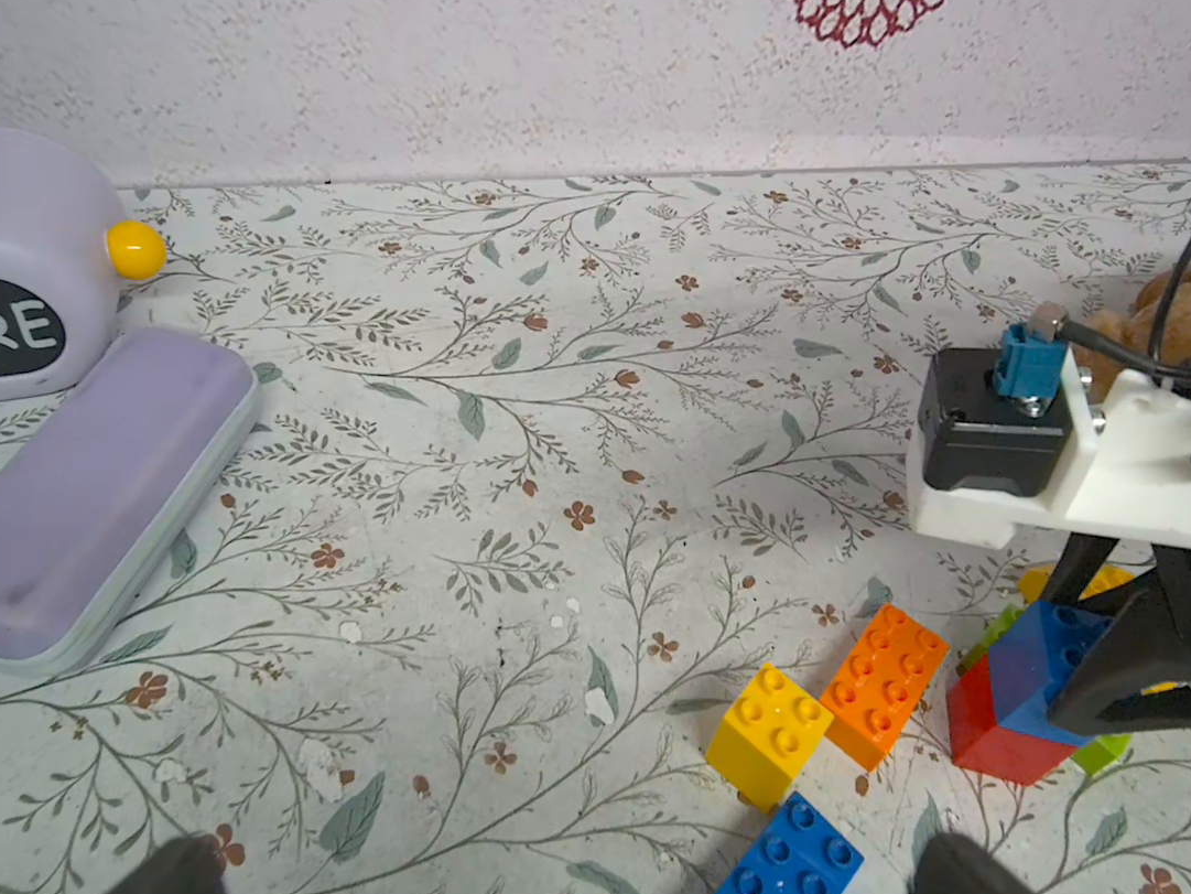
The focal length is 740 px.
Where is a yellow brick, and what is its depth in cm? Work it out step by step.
Location: (772, 729)
Endpoints: (732, 783), (806, 692)
Apparent size = sqrt((806 - 732)^2 + (783 - 692)^2) = 117 px
True size: about 4.5 cm
Distance = focal length * true size / apparent size = 740 * 4.5 / 117 = 28.5 cm
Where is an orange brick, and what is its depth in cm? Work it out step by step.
Location: (890, 669)
Endpoints: (841, 748), (919, 625)
Apparent size = sqrt((919 - 841)^2 + (748 - 625)^2) = 146 px
True size: about 6.3 cm
Distance = focal length * true size / apparent size = 740 * 6.3 / 146 = 31.9 cm
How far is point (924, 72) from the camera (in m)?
0.626
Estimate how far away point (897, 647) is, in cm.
31.8
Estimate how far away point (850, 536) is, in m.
0.379
